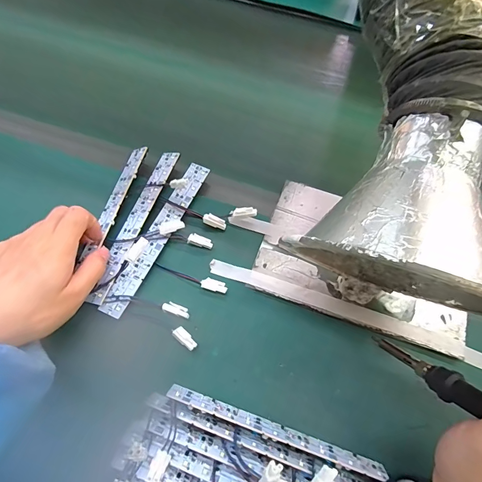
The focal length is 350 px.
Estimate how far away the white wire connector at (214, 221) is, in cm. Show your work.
Edges: (202, 216), (226, 227)
True span ≈ 2.8 cm
Span in pixels = √((226 − 202)² + (227 − 216)²) = 26 px
Depth = focal length × true span ÷ span in pixels = 350 × 2.8 ÷ 26 = 37.7 cm
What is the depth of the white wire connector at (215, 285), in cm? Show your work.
Edges: (200, 281), (227, 290)
True span ≈ 2.8 cm
Span in pixels = √((227 − 200)² + (290 − 281)²) = 28 px
Depth = focal length × true span ÷ span in pixels = 350 × 2.8 ÷ 28 = 35.0 cm
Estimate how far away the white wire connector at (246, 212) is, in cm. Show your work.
Edges: (232, 212), (257, 212)
True span ≈ 2.8 cm
Span in pixels = 257 − 232 = 25 px
Depth = focal length × true span ÷ span in pixels = 350 × 2.8 ÷ 25 = 39.2 cm
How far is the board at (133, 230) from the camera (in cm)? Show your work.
Edges: (170, 152), (92, 303)
True span ≈ 18.3 cm
Span in pixels = √((170 − 92)² + (303 − 152)²) = 170 px
Depth = focal length × true span ÷ span in pixels = 350 × 18.3 ÷ 170 = 37.7 cm
